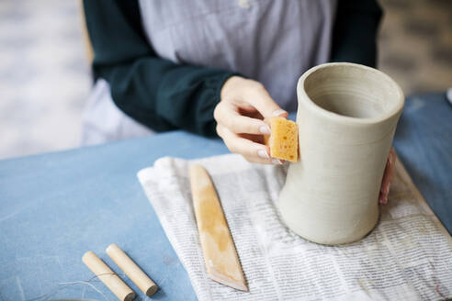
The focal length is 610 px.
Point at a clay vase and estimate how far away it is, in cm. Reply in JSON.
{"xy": [339, 152], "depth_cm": 58.8}
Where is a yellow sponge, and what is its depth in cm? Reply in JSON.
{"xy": [283, 139], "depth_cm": 61.9}
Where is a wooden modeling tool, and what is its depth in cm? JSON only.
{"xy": [215, 232], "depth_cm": 67.3}
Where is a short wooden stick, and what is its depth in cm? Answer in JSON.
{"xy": [131, 270], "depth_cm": 64.8}
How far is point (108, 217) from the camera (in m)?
0.709
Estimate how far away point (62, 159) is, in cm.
77.8
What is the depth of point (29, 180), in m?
0.748
